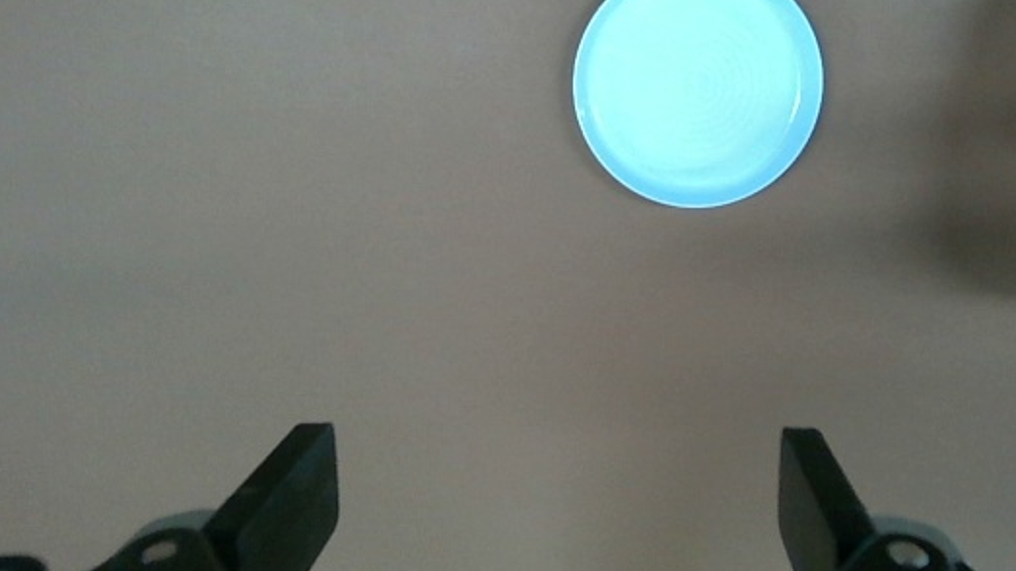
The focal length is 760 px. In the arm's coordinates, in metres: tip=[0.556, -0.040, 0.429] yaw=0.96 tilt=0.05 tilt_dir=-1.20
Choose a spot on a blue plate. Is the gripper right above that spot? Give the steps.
Blue plate: pixel (700, 61)
Where the gripper would land: (606, 193)
Gap right in the image ≈ 0.074 m
Gap up in the image ≈ 0.102 m
Image right, in the arm's axes = (cos(yaw), sin(yaw)) = (cos(0.96), sin(0.96)) = (0.574, 0.819)
Image up, in the arm's axes = (-sin(yaw), cos(yaw)) = (-0.819, 0.574)
Move = gap right × image right + gap up × image up = 0.074 × (0.574, 0.819) + 0.102 × (-0.819, 0.574) = (-0.041, 0.119) m
Target = tip + move = (0.556, -0.040) + (-0.041, 0.119) = (0.515, 0.079) m
Length of the move = √((-0.041)² + 0.119²) = 0.126 m
Lined up (within 0.02 m)? 0.126 ≥ 0.02, so no
